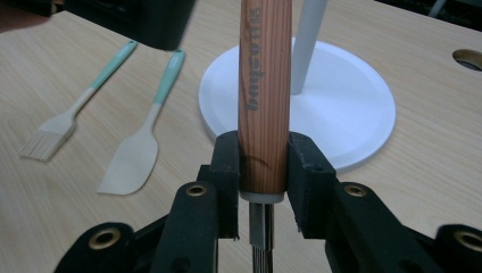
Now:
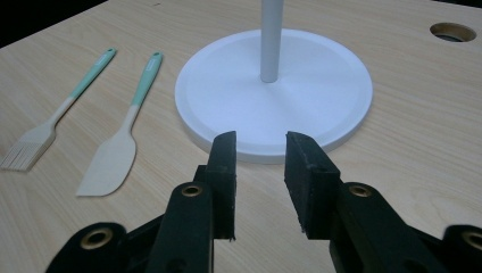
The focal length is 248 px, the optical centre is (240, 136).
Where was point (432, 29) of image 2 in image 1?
[454, 54]
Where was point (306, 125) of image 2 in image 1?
[329, 143]
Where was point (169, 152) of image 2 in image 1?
[192, 156]
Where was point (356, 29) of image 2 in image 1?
[379, 46]
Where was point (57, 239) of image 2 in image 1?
[78, 235]
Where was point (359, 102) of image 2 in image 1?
[382, 125]
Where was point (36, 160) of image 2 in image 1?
[57, 151]
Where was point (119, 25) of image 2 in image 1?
hidden
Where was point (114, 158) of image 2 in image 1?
[135, 157]
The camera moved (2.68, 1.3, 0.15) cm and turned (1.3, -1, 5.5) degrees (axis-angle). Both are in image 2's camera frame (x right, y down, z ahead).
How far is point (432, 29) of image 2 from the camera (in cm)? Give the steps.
Match in image 1: (454, 54)
Lens distortion: small
With the camera's turn undone = (454, 54) rotated by (-1.3, 1, -5.5) degrees = (451, 39)
Shift in x = 451 - 432 = 19 px
Pixels from centre = 451 - 240 = 211 px
Depth = (focal length * move right - pixels from centre * move ahead) / shift = (248 * 2.68 - 211 * 0.15) / 19 = (664.64 - 31.65) / 19 = 632.99 / 19 = 33.3 cm
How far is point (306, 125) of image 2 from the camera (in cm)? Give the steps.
Match in image 1: (329, 143)
Lens distortion: small
With the camera's turn undone = (329, 143) rotated by (-1.3, 1, -5.5) degrees = (334, 140)
Shift in x = 334 - 306 = 28 px
Pixels from centre = 334 - 240 = 94 px
Depth = (focal length * move right - pixels from centre * move ahead) / shift = (248 * 2.68 - 94 * 0.15) / 28 = (664.64 - 14.1) / 28 = 650.54 / 28 = 23.2 cm
